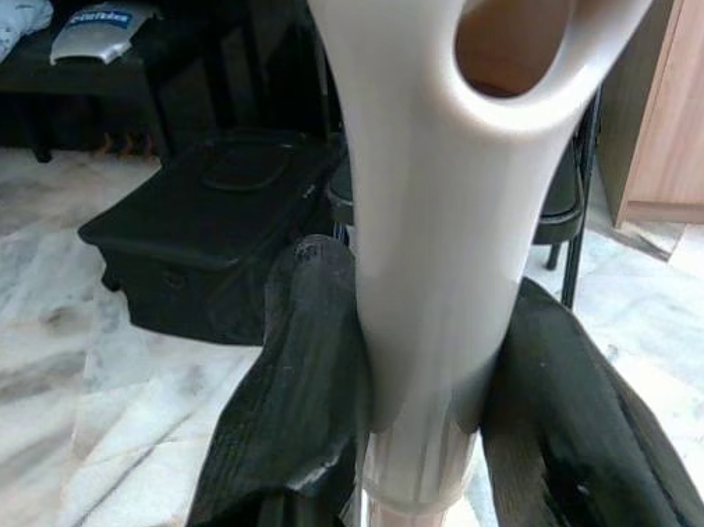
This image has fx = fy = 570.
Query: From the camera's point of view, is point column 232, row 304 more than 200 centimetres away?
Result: no
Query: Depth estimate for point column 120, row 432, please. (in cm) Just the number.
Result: 98.4
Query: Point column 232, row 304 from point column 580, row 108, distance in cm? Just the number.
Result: 100.3
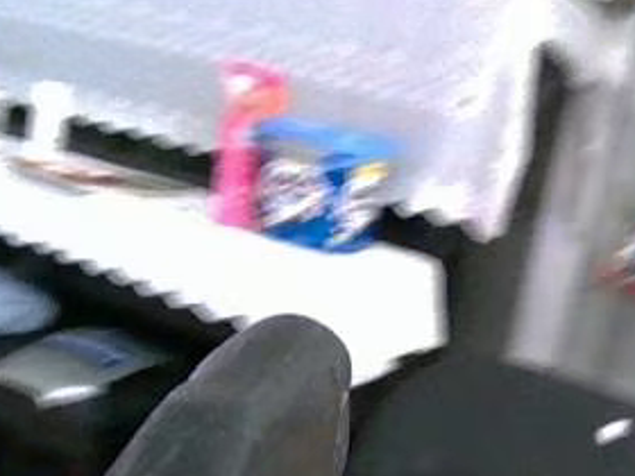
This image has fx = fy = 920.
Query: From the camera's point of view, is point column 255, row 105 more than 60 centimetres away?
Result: yes
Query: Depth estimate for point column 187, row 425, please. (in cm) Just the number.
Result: 7.3
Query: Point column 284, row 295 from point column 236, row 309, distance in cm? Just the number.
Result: 7.0
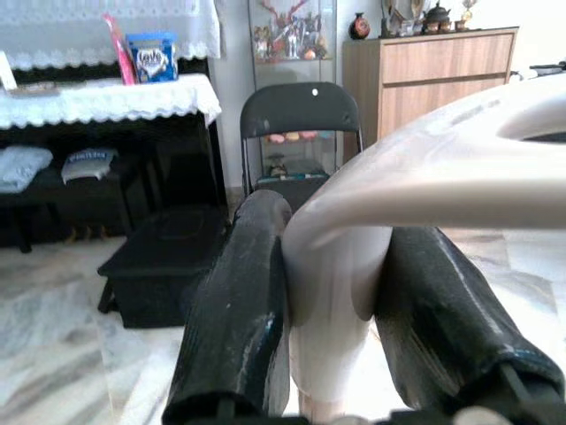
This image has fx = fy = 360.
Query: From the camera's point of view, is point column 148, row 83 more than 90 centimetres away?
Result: yes
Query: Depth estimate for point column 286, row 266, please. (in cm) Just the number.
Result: 7.1
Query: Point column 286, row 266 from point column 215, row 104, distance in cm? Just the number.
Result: 128.5
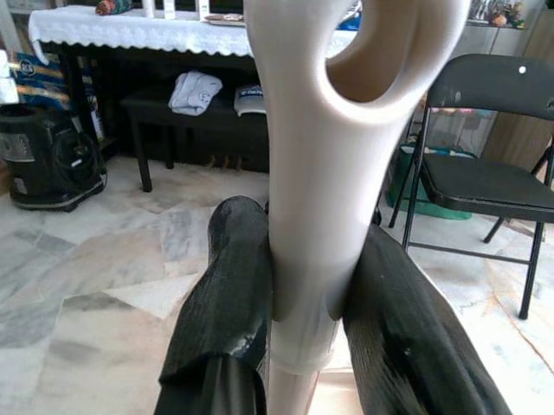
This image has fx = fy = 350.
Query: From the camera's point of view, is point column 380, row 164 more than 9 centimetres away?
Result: no
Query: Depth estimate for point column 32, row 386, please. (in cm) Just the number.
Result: 84.2
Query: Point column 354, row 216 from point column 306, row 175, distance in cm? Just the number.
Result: 1.3
